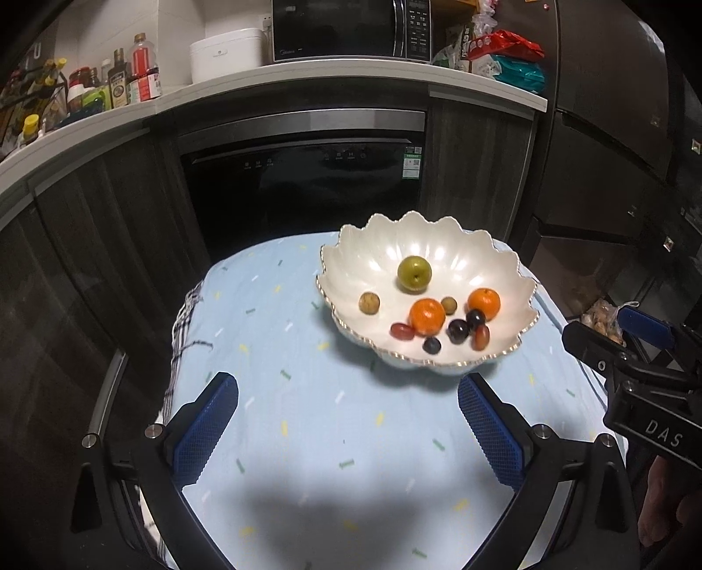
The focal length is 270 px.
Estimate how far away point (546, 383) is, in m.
0.26
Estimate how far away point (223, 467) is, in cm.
20.5
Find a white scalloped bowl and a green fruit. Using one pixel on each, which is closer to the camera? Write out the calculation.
White scalloped bowl: pixel (364, 260), depth ≈ 39.3 cm
Green fruit: pixel (415, 270), depth ≈ 34.9 cm
Depths: 34.9 < 39.3
Answer: green fruit
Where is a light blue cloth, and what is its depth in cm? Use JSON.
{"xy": [345, 460], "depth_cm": 22.0}
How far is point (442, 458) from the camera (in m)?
0.21
